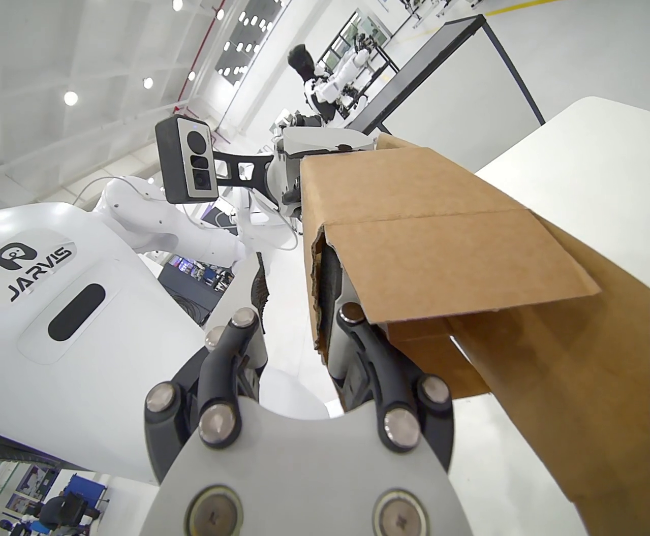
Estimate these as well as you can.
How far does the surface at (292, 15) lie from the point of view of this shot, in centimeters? 495.2 cm
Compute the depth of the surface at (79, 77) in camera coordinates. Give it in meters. 3.176 m
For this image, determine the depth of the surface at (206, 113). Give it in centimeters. 610.4 cm
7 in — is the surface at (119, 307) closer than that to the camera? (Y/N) N
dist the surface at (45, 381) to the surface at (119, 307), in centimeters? 9.7 cm
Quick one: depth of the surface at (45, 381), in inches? 7.7 in
